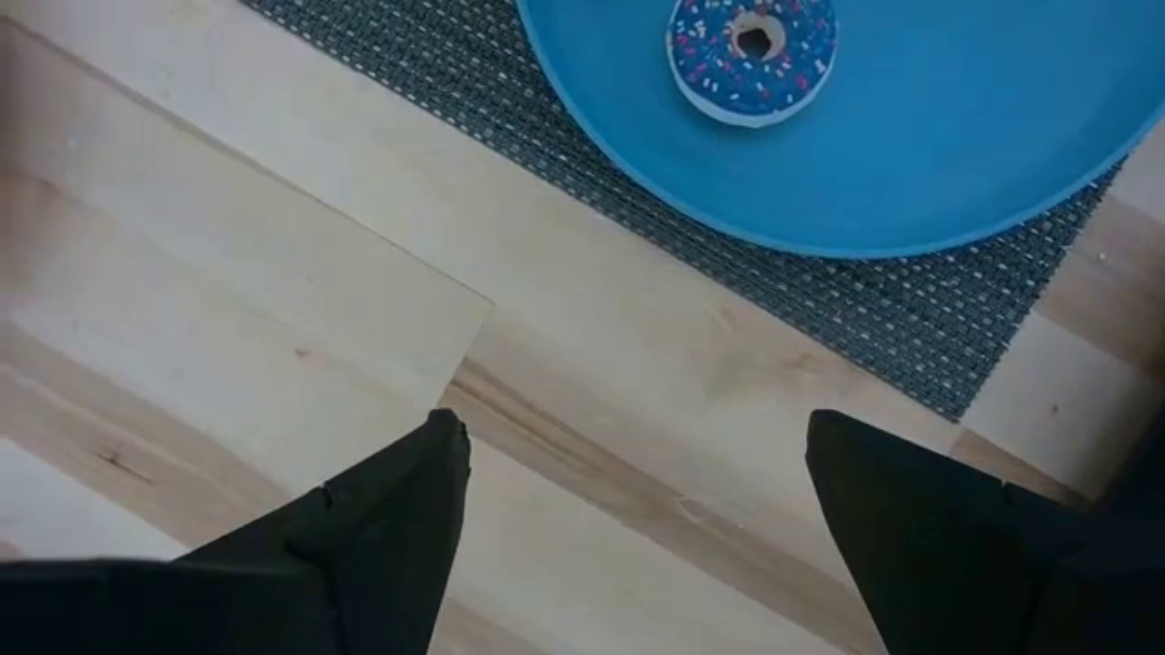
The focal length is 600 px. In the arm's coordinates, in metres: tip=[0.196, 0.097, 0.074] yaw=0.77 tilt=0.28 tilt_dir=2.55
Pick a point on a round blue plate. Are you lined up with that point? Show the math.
Round blue plate: at (992, 97)
Spot straight below the gripper: (633, 369)
Offset right in the picture ≈ 0.108 m
Offset up in the picture ≈ 0.084 m
Picture right, in the arm's axes = (cos(yaw), sin(yaw)) = (cos(0.77), sin(0.77)) = (0.718, 0.696)
Picture up, in the arm's axes = (-sin(yaw), cos(yaw)) = (-0.696, 0.718)
Move = offset right * picture right + offset up * picture up = 0.108 * (0.718, 0.696) + 0.084 * (-0.696, 0.718) = (0.019, 0.135) m
New position = tip + move = (0.196, 0.097) + (0.019, 0.135) = (0.215, 0.232) m
Distance to move = sqrt(0.019^2 + 0.135^2) = 0.136 m
Lined up (within 0.02 m)? 0.136 >= 0.02, so no
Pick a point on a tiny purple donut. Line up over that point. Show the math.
Tiny purple donut: at (750, 46)
Spot straight below the gripper: (633, 369)
Offset right in the picture ≈ 0.033 m
Offset up in the picture ≈ 0.096 m
Picture right, in the arm's axes = (cos(yaw), sin(yaw)) = (cos(0.77), sin(0.77)) = (0.718, 0.696)
Picture up, in the arm's axes = (-sin(yaw), cos(yaw)) = (-0.696, 0.718)
Move = offset right * picture right + offset up * picture up = 0.033 * (0.718, 0.696) + 0.096 * (-0.696, 0.718) = (-0.043, 0.092) m
New position = tip + move = (0.196, 0.097) + (-0.043, 0.092) = (0.153, 0.189) m
Distance to move = sqrt((-0.043)^2 + 0.092^2) = 0.102 m
Lined up already (within 0.02 m)? 0.102 >= 0.02, so no
